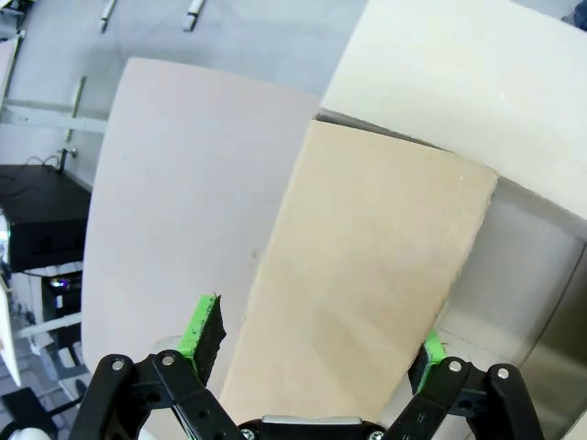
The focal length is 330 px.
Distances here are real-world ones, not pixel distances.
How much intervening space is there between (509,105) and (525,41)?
0.043 m

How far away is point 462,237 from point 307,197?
90 mm

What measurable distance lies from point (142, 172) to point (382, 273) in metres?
0.358

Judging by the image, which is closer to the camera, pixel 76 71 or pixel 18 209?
pixel 18 209

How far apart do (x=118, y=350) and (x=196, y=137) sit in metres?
0.381

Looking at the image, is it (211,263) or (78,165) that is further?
(78,165)

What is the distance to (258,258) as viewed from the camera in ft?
1.118

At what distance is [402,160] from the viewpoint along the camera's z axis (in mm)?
165

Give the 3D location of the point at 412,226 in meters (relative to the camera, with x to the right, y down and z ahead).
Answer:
(0.061, 0.001, 0.164)

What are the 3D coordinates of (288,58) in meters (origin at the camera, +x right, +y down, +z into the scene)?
(-0.022, -0.648, 1.184)

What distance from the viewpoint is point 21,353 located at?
2453 mm

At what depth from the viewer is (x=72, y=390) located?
2415 millimetres

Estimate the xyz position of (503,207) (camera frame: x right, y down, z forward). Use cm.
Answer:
(17.0, -1.4, 23.3)

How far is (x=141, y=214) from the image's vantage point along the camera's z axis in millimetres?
417

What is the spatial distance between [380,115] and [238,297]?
0.256 m

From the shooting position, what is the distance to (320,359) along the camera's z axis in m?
0.196

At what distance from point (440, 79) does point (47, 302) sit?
208.1 cm

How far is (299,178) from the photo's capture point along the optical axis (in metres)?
0.196

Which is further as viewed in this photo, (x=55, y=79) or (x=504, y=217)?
(x=55, y=79)

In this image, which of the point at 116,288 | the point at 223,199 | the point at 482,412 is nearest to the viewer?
the point at 482,412

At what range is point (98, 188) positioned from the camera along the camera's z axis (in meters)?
0.464

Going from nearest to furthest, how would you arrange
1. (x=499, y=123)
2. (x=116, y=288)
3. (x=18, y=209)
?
(x=499, y=123) < (x=116, y=288) < (x=18, y=209)

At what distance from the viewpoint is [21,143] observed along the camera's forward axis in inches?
91.10
